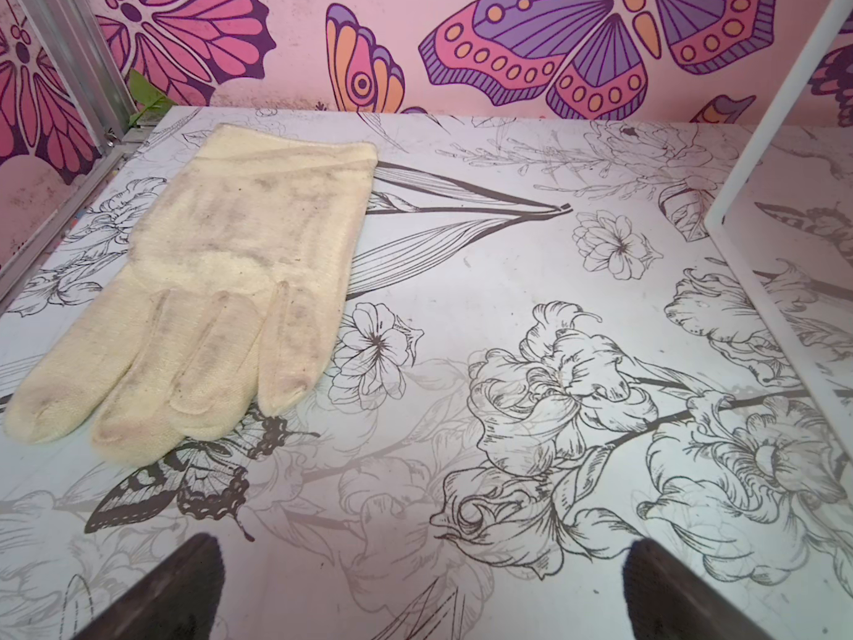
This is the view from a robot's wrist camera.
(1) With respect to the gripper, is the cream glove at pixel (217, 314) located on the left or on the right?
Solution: left
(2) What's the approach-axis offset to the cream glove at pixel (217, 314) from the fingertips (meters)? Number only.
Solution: 0.130
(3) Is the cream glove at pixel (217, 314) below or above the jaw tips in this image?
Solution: above
